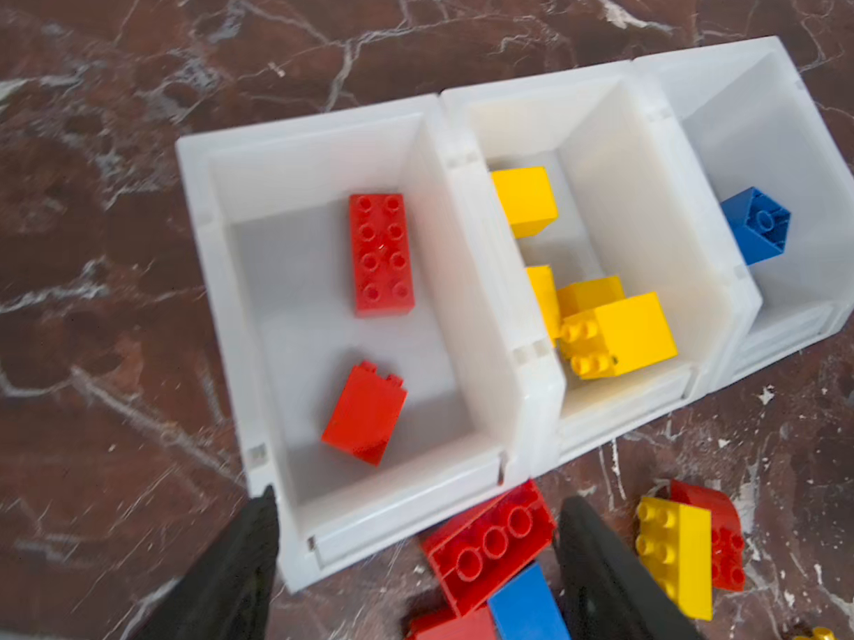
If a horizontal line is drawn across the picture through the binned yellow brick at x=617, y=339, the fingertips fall below it.
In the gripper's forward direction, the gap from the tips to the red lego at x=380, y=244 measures 177 mm.
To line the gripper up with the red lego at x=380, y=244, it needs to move 18 mm left.
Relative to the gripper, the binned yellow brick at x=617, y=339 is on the right.
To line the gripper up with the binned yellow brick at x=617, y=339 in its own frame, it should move 100 mm right and 51 mm down.
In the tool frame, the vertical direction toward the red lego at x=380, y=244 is down.
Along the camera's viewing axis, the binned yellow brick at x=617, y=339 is 230 mm out.
